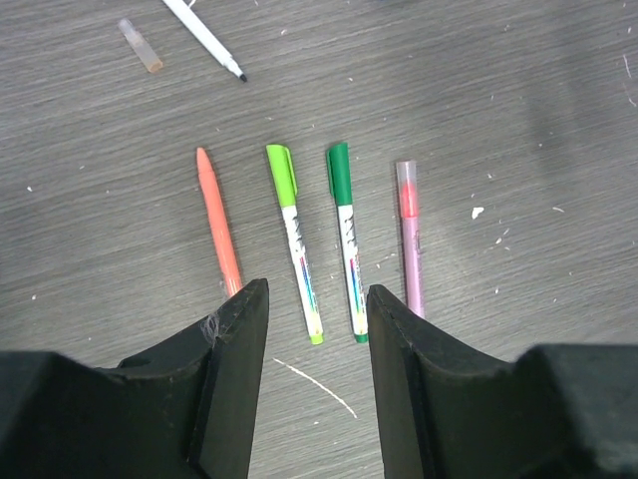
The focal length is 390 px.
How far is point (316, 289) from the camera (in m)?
0.281
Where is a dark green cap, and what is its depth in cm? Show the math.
Pixel: (337, 154)
Edges: (336, 145), (342, 205)
Size in the image = √((342 - 336)² + (205 - 145)²) = 60 px
Physical size ≈ 4.0 cm
Depth = focal length × physical size / size in the image = 390 × 4.0 / 60 = 26.0 cm
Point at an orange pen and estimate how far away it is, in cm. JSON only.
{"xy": [217, 222], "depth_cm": 25.9}
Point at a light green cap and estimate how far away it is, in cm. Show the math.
Pixel: (280, 159)
Edges: (276, 145), (291, 205)
Size in the image = √((291 - 276)² + (205 - 145)²) = 62 px
Physical size ≈ 4.0 cm
Depth = focal length × physical size / size in the image = 390 × 4.0 / 62 = 25.2 cm
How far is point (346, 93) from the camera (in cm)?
26.6
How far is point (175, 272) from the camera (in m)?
0.269
